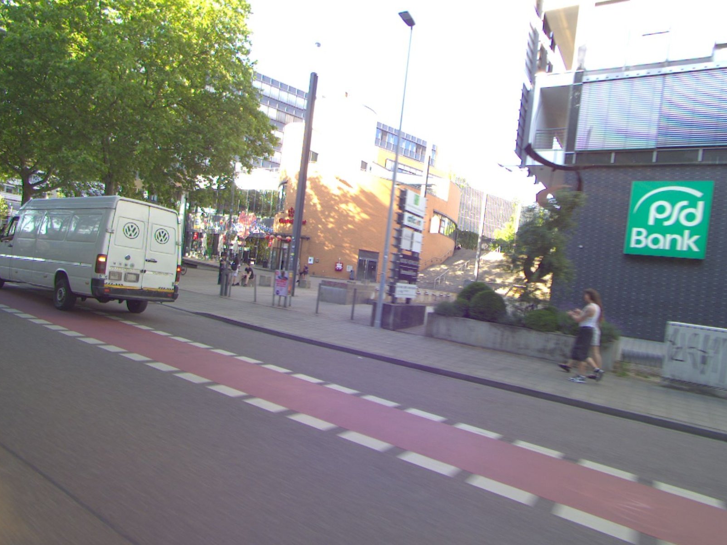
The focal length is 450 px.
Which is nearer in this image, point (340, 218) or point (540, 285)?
point (540, 285)

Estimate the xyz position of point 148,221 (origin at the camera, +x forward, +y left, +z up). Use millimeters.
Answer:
(10167, 4688, 1070)

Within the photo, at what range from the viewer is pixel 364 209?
4717 centimetres

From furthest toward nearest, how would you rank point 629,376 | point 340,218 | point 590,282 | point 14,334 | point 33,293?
point 340,218 → point 590,282 → point 33,293 → point 629,376 → point 14,334

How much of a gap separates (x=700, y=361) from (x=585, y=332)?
2.38 metres

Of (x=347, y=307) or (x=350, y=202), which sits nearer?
(x=347, y=307)

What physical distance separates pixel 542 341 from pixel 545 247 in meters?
2.21

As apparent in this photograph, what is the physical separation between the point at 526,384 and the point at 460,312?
409cm

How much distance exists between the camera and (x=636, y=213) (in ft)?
52.2

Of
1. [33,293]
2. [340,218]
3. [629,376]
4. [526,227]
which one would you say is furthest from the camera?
[340,218]

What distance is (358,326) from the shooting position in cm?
1331

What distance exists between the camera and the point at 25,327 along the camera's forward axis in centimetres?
815

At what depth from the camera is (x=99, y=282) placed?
9615mm

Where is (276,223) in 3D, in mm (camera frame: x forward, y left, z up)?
(49758, 9425, 5138)

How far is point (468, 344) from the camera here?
11.6 m

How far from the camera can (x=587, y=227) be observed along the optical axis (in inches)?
672

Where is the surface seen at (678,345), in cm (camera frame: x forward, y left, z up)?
(864, -635, -141)

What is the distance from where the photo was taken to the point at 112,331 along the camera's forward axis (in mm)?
8884

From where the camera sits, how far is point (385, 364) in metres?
9.15

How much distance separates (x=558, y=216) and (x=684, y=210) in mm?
7953

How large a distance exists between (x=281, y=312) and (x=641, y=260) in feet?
43.1

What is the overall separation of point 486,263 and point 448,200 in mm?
9086

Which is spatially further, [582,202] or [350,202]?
[350,202]
